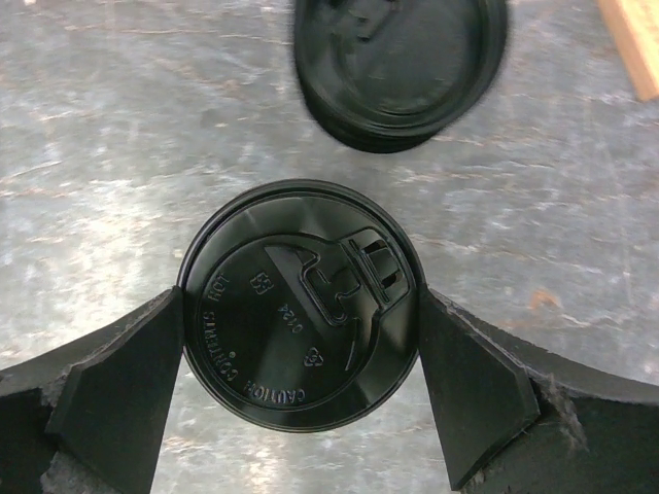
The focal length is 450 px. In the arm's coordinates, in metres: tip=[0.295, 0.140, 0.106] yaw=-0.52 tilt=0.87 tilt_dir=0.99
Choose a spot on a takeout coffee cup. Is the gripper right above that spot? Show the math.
Takeout coffee cup: pixel (301, 310)
Spot straight below the gripper: (299, 298)
Gap right in the picture ≈ 0.001 m
Gap up in the picture ≈ -0.003 m
Picture right, in the arm's axes = (cos(yaw), sin(yaw)) = (cos(-0.52), sin(-0.52)) = (0.868, -0.497)
Picture up, in the arm's axes = (-sin(yaw), cos(yaw)) = (0.497, 0.868)
Move = gap right × picture right + gap up × picture up = 0.001 × (0.868, -0.497) + (-0.003) × (0.497, 0.868) = (-0.001, -0.003) m
Target = tip + move = (0.295, 0.140) + (-0.001, -0.003) = (0.294, 0.137) m
Distance to move = √((-0.001)² + (-0.003)²) = 0.003 m
Lined up (within 0.02 m)? 0.003 < 0.02, so yes
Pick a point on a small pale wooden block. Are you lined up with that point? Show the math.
Small pale wooden block: pixel (648, 42)
Spot straight below the gripper: (299, 298)
Gap right in the picture ≈ 0.197 m
Gap up in the picture ≈ 0.127 m
Picture right, in the arm's axes = (cos(yaw), sin(yaw)) = (cos(-0.52), sin(-0.52)) = (0.868, -0.497)
Picture up, in the arm's axes = (-sin(yaw), cos(yaw)) = (0.497, 0.868)
Move = gap right × picture right + gap up × picture up = 0.197 × (0.868, -0.497) + 0.127 × (0.497, 0.868) = (0.234, 0.012) m
Target = tip + move = (0.295, 0.140) + (0.234, 0.012) = (0.529, 0.152) m
Distance to move = √(0.234² + 0.012²) = 0.234 m
Lined up (within 0.02 m)? 0.234 ≥ 0.02, so no
